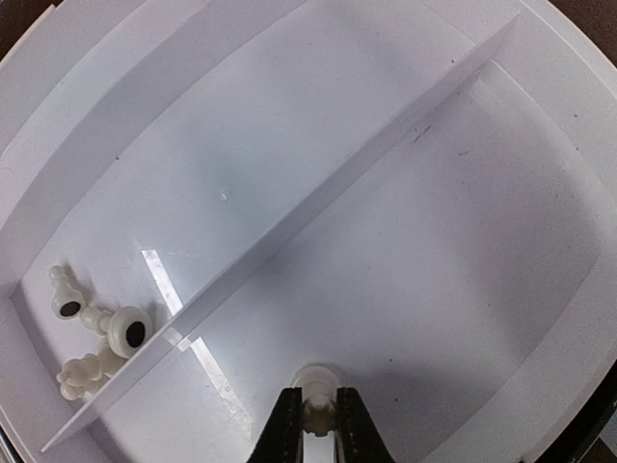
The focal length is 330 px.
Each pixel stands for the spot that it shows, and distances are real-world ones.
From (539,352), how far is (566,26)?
128 millimetres

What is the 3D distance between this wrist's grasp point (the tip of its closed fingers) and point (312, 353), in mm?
20

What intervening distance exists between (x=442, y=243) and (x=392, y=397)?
5.9 centimetres

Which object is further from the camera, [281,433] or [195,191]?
[195,191]

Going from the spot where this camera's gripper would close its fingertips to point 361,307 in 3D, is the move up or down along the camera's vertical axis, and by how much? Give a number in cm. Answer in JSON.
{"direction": "up", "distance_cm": 2.7}

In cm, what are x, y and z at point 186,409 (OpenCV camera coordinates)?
(-5.0, 7.1, 10.8)

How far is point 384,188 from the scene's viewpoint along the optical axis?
4.55 inches

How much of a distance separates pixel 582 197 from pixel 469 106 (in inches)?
2.61

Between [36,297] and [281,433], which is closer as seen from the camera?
[281,433]

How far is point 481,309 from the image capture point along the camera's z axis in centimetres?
10.8

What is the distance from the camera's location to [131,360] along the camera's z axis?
86mm

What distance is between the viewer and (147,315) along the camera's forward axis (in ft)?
0.359

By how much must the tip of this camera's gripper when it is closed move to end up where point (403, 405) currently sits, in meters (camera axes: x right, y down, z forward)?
(0.031, 0.010, 0.013)

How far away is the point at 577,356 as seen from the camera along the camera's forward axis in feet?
0.258

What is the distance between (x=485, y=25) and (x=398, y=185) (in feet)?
0.278

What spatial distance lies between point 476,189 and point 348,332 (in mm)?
71

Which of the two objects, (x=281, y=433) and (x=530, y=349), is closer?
(x=281, y=433)

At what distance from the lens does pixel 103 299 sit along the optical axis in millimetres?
116

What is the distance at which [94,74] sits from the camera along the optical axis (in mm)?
133

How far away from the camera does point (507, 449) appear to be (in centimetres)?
7.3

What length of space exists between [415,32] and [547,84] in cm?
6.3

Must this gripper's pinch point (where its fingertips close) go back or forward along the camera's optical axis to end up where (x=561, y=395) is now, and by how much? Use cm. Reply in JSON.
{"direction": "back", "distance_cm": 2.0}

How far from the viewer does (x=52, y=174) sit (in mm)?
100

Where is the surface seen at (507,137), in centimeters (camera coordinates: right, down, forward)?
(8.0, -3.8, 11.6)

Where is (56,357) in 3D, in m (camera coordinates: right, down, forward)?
(-0.122, 0.061, 0.114)
